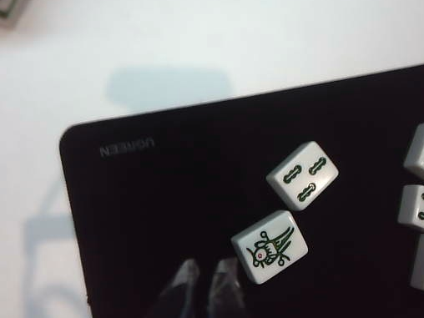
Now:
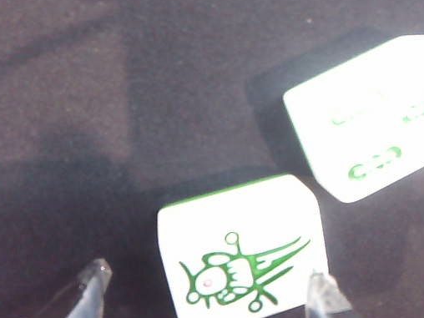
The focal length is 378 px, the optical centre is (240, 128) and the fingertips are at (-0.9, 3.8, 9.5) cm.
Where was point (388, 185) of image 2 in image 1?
[313, 200]
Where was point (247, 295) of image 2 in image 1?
[276, 258]
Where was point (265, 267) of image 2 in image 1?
[280, 243]
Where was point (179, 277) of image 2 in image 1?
[248, 255]
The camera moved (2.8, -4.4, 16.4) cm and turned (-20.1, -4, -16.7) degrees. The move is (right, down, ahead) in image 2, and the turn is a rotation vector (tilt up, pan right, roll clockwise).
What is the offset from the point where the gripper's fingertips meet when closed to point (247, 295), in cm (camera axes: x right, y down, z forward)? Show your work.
Match in image 1: (276, 258)
Lens distortion: small
With the camera's turn undone = (276, 258) rotated by (20.1, 4, 16.7) degrees = (282, 131)
Parallax in y = 131 - 295 = -164 px
Pixels from centre = 131 - 128 = 3 px
Depth = (focal length * move down - pixels from centre * move ahead) / parallax = (378 * (-4.4) - 3 * 16.4) / (-164) = (-1663.2 - 49.2) / (-164) = -1712.4 / (-164) = 10.4 cm
Right of the camera = (x - centre x) * depth / focal length = (247 - 240) * 10.4 / 378 = 0.2 cm
Down from the camera = (y - centre y) * depth / focal length = (295 - 128) * 10.4 / 378 = 4.6 cm
Offset = (right, down, depth) - fingertips = (0.2, 4.6, 10.4) - (-0.9, 3.8, 9.5) = (1.1, 0.8, 0.9) cm
Between the fingers? maybe
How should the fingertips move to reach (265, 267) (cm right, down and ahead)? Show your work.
Match in image 1: (280, 243)
Lens distortion: small
With the camera's turn undone = (280, 243) rotated by (20.1, 4, 16.7) degrees = (290, 119)
Parallax in y = 119 - 267 = -148 px
Pixels from centre = 119 - 128 = -9 px
Depth = (focal length * move down - pixels from centre * move ahead) / parallax = (378 * (-4.4) - (-9) * 16.4) / (-148) = (-1663.2 - (-147.6)) / (-148) = -1515.6 / (-148) = 10.2 cm
Right of the camera = (x - centre x) * depth / focal length = (265 - 240) * 10.2 / 378 = 0.7 cm
Down from the camera = (y - centre y) * depth / focal length = (267 - 128) * 10.2 / 378 = 3.8 cm
Offset = (right, down, depth) - fingertips = (0.7, 3.8, 10.2) - (-0.9, 3.8, 9.5) = (1.6, 0.0, 0.7) cm
Between the fingers? maybe
